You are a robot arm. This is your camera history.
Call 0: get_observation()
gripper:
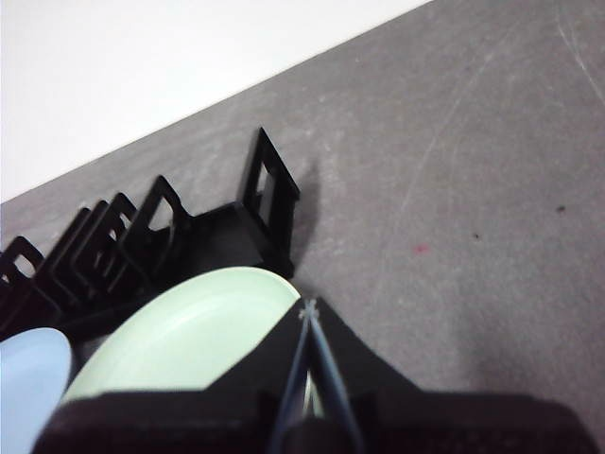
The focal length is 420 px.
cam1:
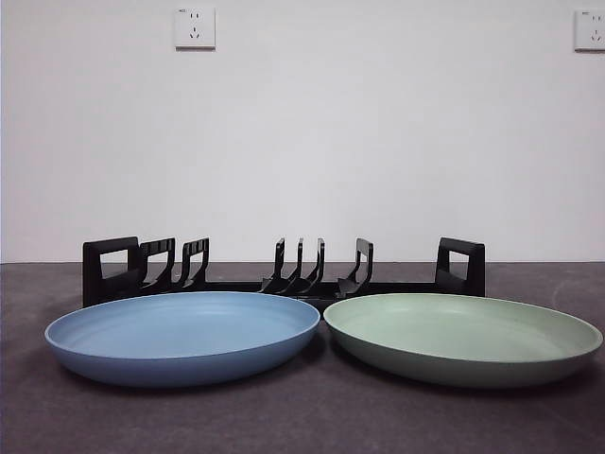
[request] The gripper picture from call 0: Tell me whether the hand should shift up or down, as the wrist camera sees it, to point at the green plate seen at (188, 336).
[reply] Down.
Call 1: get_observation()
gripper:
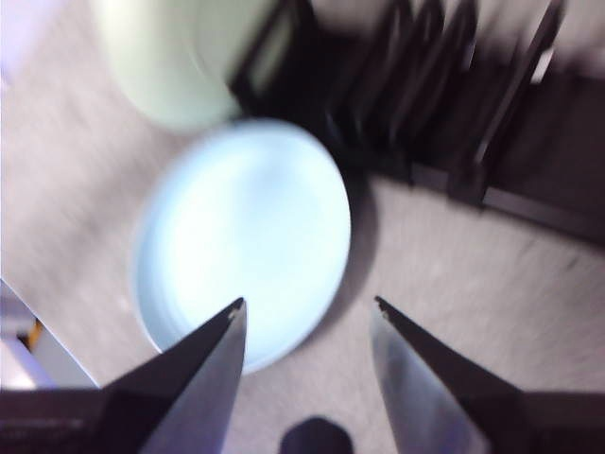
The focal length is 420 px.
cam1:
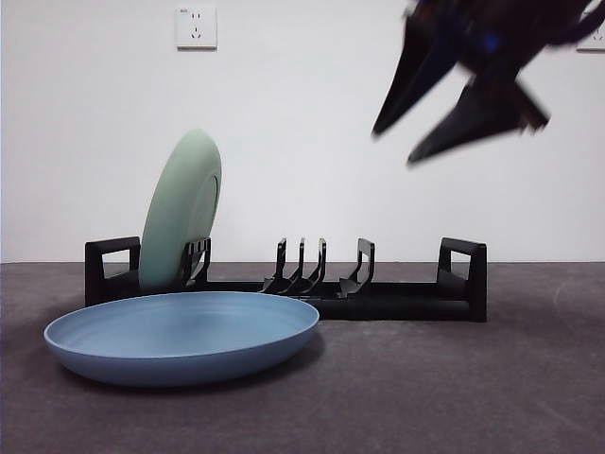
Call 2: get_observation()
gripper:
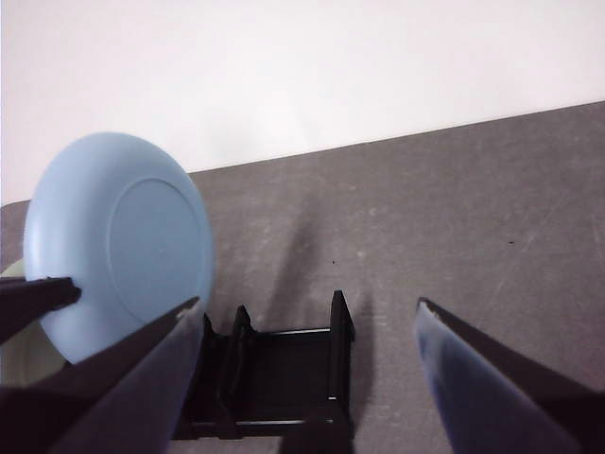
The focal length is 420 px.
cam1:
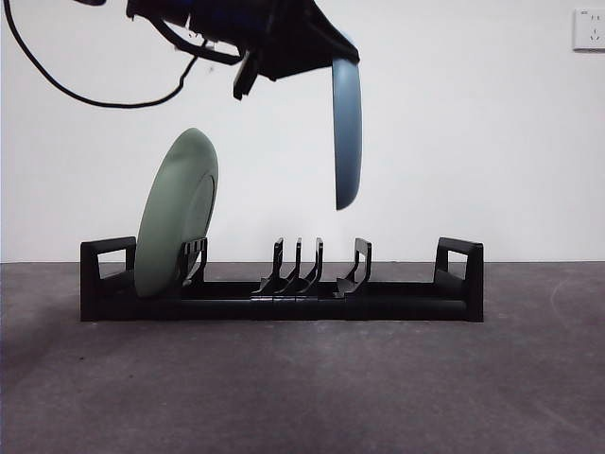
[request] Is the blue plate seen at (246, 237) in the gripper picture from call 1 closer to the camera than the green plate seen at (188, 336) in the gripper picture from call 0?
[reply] No.
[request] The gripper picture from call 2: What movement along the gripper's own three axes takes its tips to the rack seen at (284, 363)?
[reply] Left: 2.9cm, down: 24.7cm, forward: 27.8cm.
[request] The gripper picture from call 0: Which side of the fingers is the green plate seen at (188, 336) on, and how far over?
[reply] Left: 8.7cm.
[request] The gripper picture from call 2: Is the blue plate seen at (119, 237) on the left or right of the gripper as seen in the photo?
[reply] Left.
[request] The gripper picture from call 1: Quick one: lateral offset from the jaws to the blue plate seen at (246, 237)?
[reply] Left: 5.3cm.
